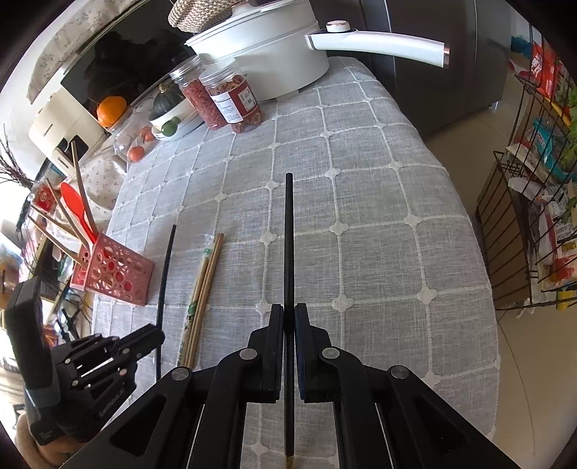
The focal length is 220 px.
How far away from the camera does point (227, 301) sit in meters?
0.215

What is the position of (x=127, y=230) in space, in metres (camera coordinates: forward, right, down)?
(0.331, -0.301, -0.044)

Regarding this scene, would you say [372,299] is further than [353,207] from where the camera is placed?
No

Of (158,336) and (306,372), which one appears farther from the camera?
(158,336)

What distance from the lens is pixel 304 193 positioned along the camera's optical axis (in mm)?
233

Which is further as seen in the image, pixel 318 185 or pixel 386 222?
pixel 318 185

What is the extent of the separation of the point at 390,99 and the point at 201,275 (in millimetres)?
355

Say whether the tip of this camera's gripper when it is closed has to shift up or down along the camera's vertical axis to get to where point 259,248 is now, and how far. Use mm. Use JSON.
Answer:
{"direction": "up", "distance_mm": 42}

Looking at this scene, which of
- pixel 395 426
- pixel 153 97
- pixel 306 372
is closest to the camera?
pixel 395 426

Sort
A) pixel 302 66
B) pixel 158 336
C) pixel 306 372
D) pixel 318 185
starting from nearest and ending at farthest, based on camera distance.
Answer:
pixel 306 372
pixel 158 336
pixel 318 185
pixel 302 66

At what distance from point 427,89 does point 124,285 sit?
2.389ft

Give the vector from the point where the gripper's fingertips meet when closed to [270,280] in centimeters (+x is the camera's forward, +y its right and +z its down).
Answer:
(8.0, -2.0, -1.1)

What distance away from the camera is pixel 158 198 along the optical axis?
326mm

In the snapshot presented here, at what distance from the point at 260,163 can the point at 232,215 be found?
0.263 ft

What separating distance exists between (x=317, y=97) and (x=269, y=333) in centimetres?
35.5

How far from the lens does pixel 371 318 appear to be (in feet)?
0.546

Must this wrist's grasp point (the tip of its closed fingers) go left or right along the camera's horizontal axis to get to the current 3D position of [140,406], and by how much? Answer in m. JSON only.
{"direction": "left", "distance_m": 0.047}

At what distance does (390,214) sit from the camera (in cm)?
19.3

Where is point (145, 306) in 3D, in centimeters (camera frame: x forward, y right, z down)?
(25.1, -19.7, 7.2)

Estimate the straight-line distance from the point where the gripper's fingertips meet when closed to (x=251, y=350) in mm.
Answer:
55

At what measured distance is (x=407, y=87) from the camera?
340mm

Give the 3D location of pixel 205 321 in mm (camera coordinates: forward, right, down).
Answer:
(215, -89, 71)

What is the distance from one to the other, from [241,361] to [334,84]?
0.410 meters

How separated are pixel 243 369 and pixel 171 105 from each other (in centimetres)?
47.6

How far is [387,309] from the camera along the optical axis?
0.539 feet

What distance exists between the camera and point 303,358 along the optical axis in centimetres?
7.4

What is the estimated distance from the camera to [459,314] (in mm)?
139
